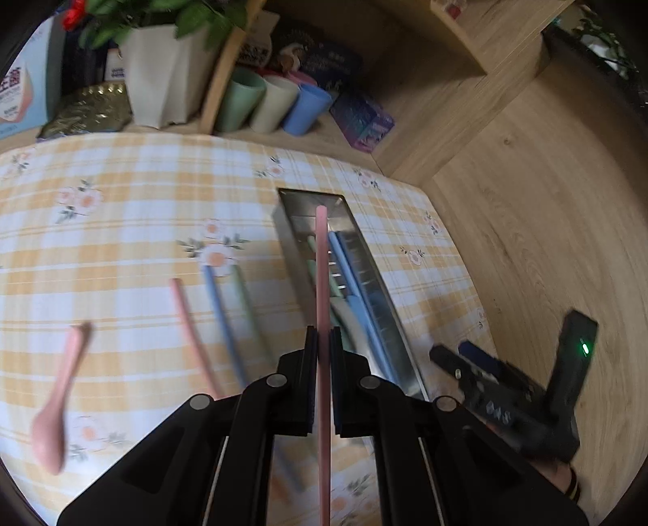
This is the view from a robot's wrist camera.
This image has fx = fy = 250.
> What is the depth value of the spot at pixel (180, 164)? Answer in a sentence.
The spot at pixel (180, 164) lies at roughly 258 millimetres from the camera.
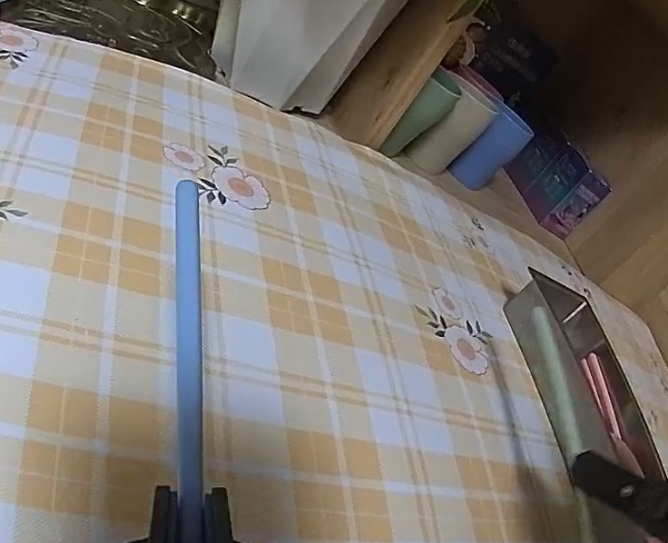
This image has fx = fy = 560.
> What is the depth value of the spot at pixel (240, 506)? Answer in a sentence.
The spot at pixel (240, 506) lies at roughly 188 millimetres from the camera.
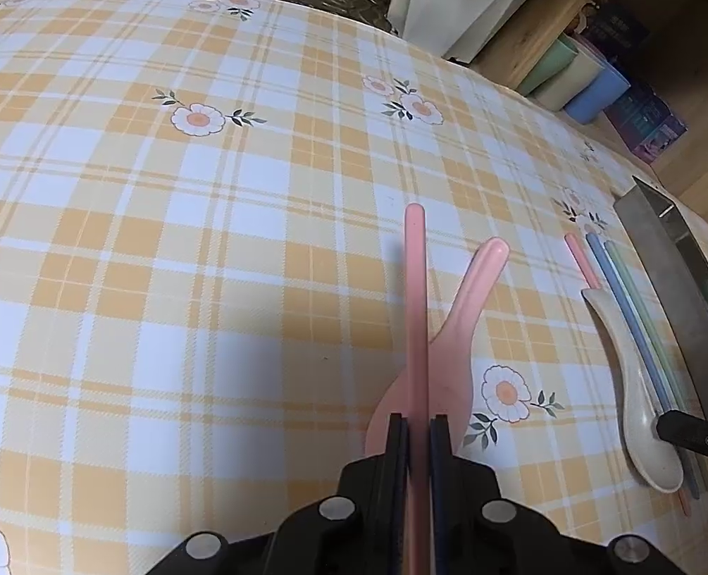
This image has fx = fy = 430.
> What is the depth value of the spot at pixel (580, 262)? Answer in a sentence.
The spot at pixel (580, 262) lies at roughly 285 millimetres from the camera.
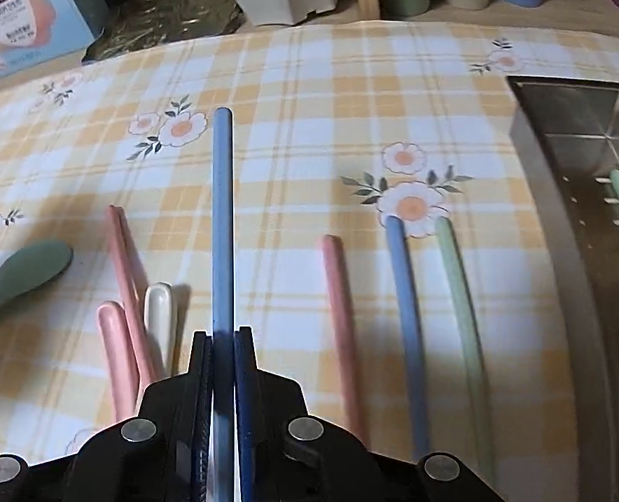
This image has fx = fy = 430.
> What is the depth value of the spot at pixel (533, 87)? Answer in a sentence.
The spot at pixel (533, 87) lies at roughly 220 millimetres from the camera.
